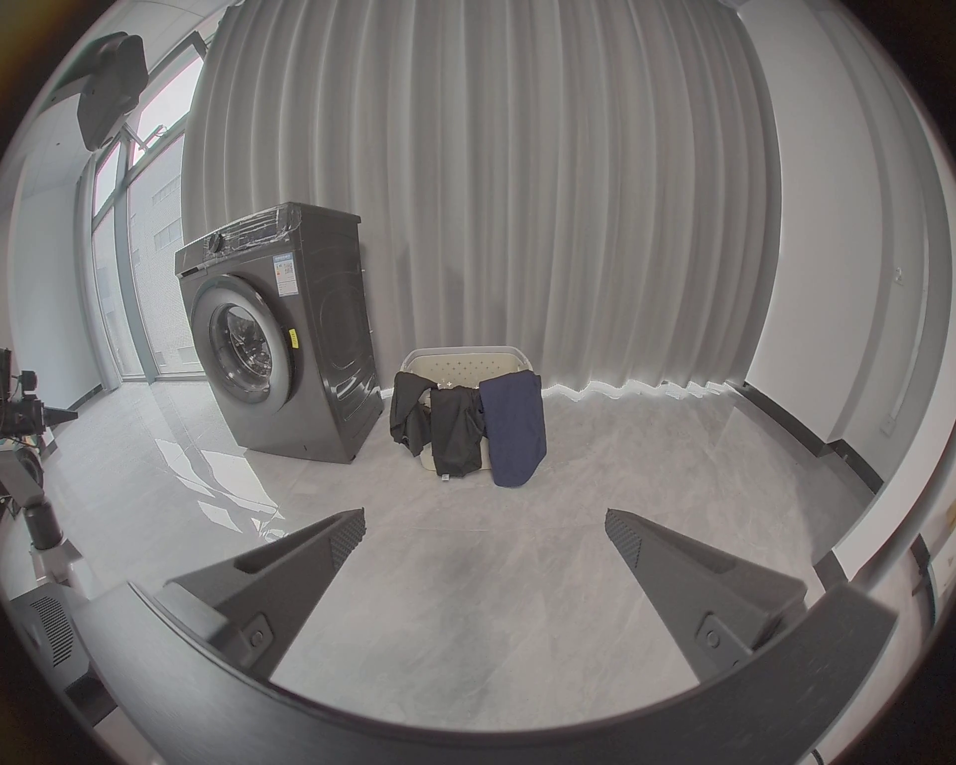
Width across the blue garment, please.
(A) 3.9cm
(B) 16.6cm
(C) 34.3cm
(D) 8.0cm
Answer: B
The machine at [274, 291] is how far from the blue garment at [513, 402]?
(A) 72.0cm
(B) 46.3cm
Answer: A
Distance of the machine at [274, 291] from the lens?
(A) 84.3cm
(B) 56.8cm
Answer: B
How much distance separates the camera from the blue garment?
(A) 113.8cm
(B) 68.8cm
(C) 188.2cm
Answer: B
